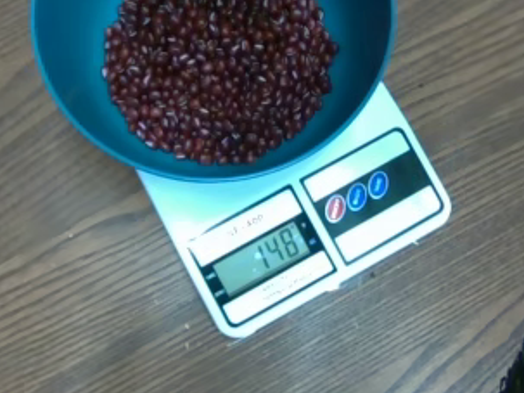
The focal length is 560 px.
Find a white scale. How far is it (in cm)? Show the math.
Position in the image: (282, 232)
Edges: (181, 259), (417, 141)
Size in pixels = √((417 − 181)² + (259 − 141)²) = 264 px
True size ≈ 15.3 cm
Distance from the camera = focal length × true size / size in pixels = 560 × 15.3 / 264 = 32.5 cm
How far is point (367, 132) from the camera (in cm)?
33.1
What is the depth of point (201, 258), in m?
0.318
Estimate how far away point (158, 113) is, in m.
0.300
